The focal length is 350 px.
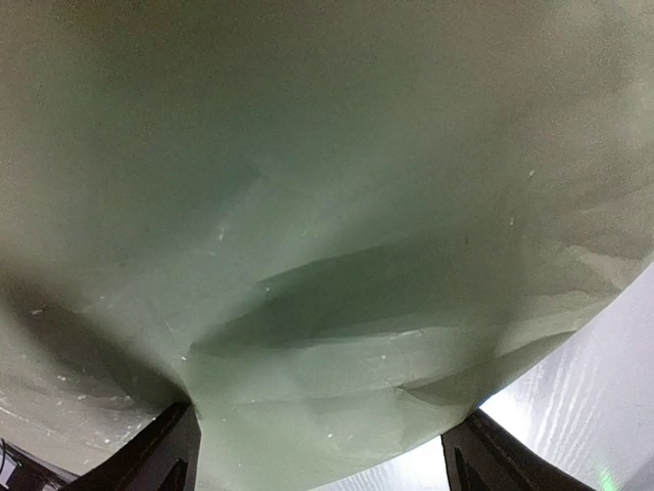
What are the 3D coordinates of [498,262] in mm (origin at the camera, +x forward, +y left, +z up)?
(63, -35, -3)

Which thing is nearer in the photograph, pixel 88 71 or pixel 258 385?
pixel 88 71

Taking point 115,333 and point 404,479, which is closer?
point 115,333

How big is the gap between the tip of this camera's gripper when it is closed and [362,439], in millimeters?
17

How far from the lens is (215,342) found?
76 mm

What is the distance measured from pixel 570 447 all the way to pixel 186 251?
0.509 ft

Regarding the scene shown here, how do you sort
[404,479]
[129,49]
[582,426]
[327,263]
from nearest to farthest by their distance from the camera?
[129,49], [327,263], [582,426], [404,479]

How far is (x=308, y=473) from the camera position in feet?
0.385

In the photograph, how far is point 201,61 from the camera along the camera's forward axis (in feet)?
0.152

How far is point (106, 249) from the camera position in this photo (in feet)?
0.205

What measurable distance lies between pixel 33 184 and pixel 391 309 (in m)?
0.078

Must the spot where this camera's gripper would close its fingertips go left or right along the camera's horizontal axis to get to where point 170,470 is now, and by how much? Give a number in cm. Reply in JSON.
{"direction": "left", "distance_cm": 3.9}

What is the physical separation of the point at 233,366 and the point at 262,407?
0.74 inches

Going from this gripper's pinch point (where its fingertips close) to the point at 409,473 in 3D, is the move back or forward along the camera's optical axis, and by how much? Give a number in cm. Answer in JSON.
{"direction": "forward", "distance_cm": 2.5}

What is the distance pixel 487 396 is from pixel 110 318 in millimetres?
100

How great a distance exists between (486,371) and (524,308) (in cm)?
2.2

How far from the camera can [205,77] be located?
0.156 ft

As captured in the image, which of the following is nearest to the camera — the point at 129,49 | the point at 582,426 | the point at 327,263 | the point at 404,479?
the point at 129,49

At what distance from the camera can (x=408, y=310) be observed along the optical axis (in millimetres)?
70

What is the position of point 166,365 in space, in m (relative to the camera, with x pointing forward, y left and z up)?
(0.080, 0.039, -0.030)

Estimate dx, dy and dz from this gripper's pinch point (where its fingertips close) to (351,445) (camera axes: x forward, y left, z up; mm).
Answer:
(10, -8, -15)

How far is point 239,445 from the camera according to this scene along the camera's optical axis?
0.338ft

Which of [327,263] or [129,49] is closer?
[129,49]

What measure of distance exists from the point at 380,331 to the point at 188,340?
0.043 meters

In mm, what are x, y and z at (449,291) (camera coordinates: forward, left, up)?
(67, -26, -9)

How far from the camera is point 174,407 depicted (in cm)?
8.5

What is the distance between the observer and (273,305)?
70 millimetres
